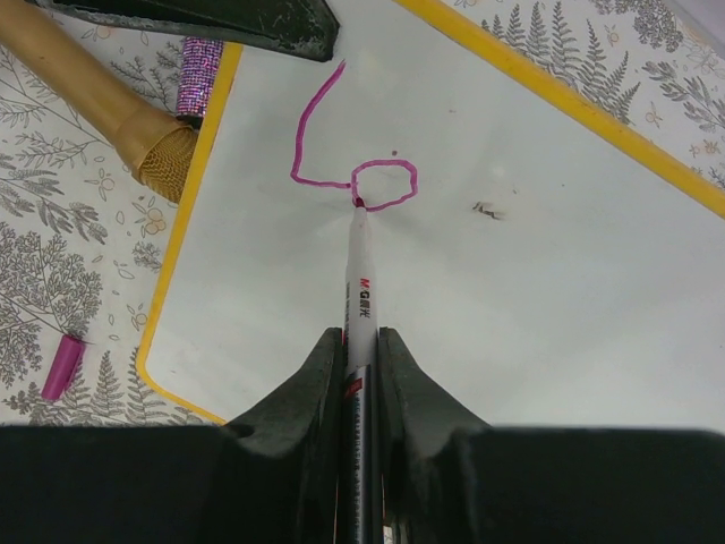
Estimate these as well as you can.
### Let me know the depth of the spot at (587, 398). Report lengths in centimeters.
23.0 cm

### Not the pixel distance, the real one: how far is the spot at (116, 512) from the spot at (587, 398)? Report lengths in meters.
0.238 m

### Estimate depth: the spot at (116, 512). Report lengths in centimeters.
3.1 cm

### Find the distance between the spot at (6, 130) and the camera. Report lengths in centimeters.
32.3 cm

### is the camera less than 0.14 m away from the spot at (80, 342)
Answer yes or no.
no

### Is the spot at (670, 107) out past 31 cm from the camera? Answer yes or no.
yes

